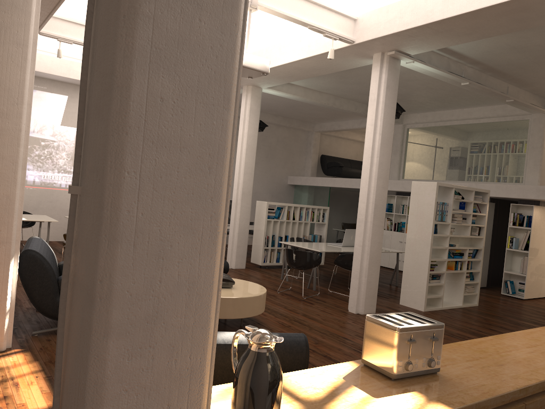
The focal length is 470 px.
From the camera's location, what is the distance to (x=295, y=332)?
7.43 metres

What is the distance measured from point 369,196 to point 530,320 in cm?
451

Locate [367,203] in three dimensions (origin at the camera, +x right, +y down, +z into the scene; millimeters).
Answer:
(1813, -15, 9007)

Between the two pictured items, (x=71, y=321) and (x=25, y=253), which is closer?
(x=71, y=321)

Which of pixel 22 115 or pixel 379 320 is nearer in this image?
pixel 379 320

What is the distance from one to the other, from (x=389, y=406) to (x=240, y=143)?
11015mm

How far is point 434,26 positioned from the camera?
7.46 m

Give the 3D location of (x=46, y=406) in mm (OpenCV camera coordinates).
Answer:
(-2055, 1837, 4293)

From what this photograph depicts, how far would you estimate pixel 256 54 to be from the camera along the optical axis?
11.2 meters

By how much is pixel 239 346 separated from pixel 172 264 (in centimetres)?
188

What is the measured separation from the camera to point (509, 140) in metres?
13.5

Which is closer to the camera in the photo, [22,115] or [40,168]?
[22,115]

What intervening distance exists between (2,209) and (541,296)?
1298cm

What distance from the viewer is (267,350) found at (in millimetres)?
1857

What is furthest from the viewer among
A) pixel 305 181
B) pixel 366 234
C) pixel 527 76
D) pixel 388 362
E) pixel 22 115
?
pixel 305 181

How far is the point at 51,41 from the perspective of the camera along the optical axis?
47.5 ft

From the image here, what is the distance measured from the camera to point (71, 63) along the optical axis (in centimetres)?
1397

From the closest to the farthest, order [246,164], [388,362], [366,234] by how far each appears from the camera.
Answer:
[388,362]
[366,234]
[246,164]

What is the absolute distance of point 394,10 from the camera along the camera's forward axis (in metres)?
7.85

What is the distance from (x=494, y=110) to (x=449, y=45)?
6515 millimetres

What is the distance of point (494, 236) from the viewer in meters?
13.9

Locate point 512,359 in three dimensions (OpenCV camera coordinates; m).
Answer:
(1.61, 1.04, 3.17)

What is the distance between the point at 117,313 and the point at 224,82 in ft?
2.61
